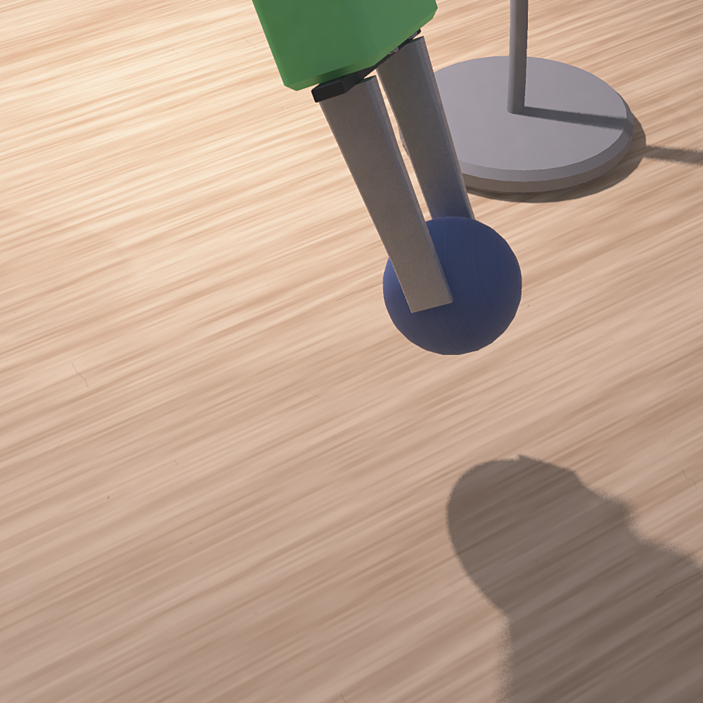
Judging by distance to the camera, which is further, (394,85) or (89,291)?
(89,291)

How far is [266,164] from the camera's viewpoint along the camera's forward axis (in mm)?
941

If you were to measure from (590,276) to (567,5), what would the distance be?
0.34m

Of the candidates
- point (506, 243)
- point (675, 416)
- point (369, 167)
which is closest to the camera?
point (369, 167)

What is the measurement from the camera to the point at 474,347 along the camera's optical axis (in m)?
0.69

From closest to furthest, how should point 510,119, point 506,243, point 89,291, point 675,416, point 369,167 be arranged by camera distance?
1. point 369,167
2. point 506,243
3. point 675,416
4. point 89,291
5. point 510,119

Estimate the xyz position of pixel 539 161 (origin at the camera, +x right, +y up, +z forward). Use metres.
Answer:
(0.117, 0.118, 0.906)

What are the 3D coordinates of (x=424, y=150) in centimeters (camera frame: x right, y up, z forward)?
(3.6, 9.9, 71.6)

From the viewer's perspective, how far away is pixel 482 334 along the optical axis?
68.2 cm

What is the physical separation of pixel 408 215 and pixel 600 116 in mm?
340

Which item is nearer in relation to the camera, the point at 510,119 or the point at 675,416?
the point at 675,416

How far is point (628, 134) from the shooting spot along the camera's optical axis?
0.93m

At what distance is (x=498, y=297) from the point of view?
67.5 centimetres

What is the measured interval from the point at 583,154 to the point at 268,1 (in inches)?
13.82

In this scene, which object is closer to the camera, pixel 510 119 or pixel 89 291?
pixel 89 291

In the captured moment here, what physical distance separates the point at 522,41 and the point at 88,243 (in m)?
0.30

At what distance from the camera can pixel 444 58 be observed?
104.3cm

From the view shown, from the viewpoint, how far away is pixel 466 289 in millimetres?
668

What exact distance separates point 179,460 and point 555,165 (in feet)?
1.05

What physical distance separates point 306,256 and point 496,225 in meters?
0.12

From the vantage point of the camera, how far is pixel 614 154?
36.16 inches

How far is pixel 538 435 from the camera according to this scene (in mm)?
745

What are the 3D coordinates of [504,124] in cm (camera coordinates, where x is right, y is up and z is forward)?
(9.8, 14.6, 94.0)
